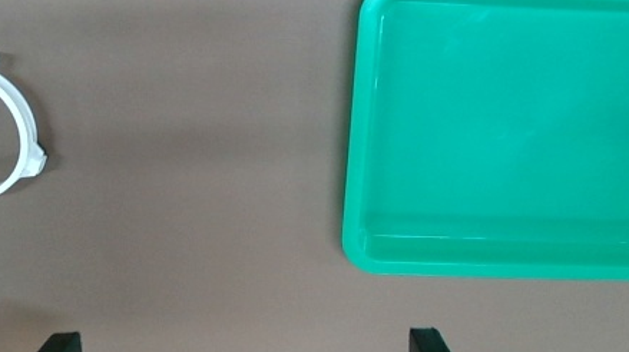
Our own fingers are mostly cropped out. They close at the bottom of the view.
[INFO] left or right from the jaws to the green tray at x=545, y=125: right
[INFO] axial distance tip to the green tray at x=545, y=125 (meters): 0.329
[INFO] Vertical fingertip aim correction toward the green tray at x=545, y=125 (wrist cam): up
